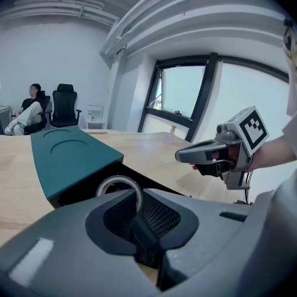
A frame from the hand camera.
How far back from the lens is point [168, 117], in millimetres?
1202 mm
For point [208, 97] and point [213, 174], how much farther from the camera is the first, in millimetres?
609 mm
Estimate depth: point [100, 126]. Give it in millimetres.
2208 mm
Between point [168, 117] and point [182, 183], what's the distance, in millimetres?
1108 mm
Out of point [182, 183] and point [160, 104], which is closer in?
point [182, 183]
